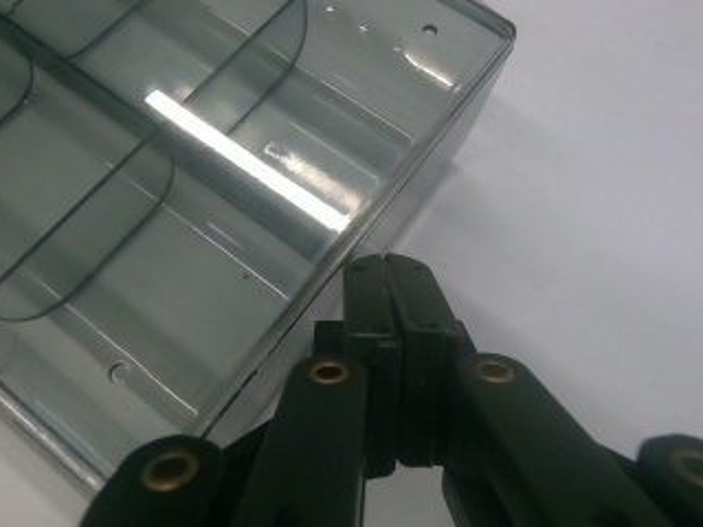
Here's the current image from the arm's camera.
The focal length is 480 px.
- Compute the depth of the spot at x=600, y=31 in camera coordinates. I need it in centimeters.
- 17.5 cm
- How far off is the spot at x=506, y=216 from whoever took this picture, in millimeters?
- 148 mm
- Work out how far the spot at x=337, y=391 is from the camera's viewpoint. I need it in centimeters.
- 6.5 cm
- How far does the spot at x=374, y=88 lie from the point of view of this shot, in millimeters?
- 161 mm
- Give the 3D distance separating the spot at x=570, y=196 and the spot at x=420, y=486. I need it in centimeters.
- 9.8 cm
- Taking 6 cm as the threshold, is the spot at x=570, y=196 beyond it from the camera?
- yes
